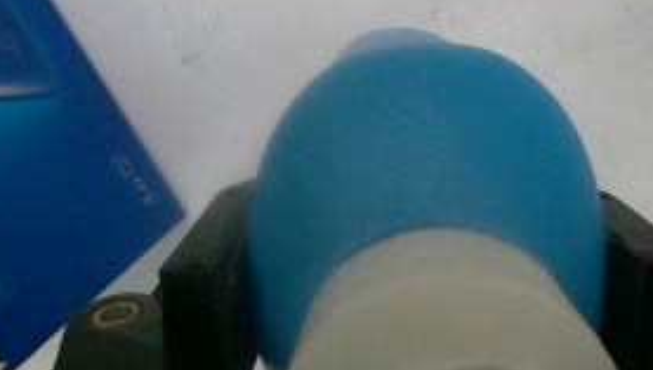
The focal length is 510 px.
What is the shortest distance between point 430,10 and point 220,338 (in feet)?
0.779

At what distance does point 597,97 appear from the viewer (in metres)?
0.271

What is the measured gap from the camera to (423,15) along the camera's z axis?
270 millimetres

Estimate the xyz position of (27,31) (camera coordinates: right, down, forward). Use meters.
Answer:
(-0.146, -0.075, 0.260)

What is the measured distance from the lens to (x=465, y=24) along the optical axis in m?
0.268

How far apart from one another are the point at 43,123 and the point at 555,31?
25.8 centimetres

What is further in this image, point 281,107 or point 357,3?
point 281,107

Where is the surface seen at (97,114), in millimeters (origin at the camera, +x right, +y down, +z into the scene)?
(-121, -38, 280)

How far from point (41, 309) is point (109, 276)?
41 mm

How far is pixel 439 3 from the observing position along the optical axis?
26.7 centimetres

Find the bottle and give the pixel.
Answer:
(427, 170)

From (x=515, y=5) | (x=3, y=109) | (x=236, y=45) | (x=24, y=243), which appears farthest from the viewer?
(x=236, y=45)

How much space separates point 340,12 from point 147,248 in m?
0.159

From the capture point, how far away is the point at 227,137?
30.1 centimetres

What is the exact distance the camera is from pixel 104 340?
0.065m

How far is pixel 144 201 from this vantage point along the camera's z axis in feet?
0.932

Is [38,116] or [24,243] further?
[38,116]

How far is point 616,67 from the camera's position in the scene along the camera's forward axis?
0.871ft
